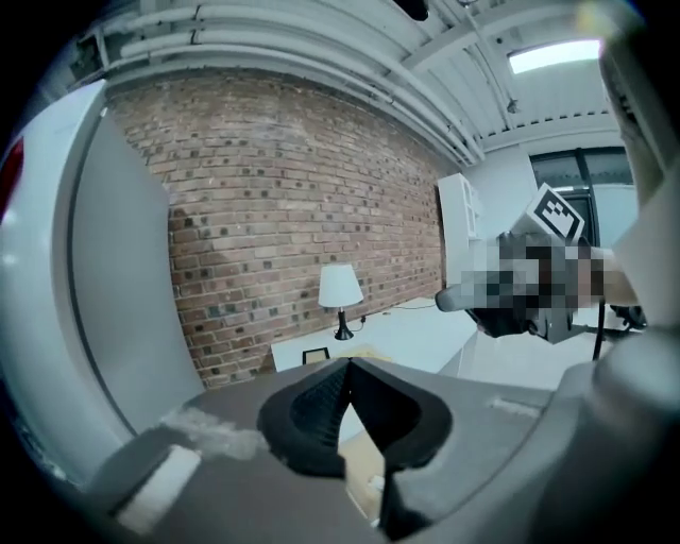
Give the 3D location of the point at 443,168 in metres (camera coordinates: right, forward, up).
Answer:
(1.272, 1.637, 1.382)

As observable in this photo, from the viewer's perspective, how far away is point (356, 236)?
0.982 meters

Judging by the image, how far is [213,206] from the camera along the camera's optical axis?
573 millimetres

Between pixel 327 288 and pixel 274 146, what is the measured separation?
2.665 ft

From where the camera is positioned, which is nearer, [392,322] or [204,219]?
[204,219]

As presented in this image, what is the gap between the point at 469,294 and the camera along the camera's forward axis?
0.474ft

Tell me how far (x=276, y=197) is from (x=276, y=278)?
412 millimetres

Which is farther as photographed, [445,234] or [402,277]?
[445,234]

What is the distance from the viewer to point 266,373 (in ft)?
2.355

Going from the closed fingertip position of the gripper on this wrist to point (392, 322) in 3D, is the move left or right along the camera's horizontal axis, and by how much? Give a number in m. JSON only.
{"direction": "right", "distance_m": 0.275}

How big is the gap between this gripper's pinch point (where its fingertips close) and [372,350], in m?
0.517

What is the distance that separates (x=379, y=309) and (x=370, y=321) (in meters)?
0.191

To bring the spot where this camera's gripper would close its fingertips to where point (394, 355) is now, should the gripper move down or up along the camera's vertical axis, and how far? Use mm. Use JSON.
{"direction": "down", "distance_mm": 265}

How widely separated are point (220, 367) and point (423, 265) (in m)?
1.634

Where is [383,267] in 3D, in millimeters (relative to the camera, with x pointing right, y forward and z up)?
(272, 1110, 61)

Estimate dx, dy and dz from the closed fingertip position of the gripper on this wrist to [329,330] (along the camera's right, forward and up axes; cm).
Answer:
(-8.9, 75.9, -25.7)

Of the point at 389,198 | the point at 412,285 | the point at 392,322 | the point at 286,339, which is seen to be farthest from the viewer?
the point at 412,285

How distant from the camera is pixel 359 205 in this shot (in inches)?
38.69

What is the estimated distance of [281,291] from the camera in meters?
0.763

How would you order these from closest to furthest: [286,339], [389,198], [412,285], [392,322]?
[286,339], [392,322], [389,198], [412,285]

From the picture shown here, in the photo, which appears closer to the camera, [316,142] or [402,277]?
[316,142]

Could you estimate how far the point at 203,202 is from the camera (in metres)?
0.547

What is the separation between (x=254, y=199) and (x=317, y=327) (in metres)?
0.745

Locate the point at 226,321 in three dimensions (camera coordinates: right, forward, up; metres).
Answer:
(-0.543, 0.630, -0.211)

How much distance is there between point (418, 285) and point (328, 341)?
972 millimetres

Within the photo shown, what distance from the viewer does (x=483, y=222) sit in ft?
6.004

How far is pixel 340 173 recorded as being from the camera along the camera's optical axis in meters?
0.897
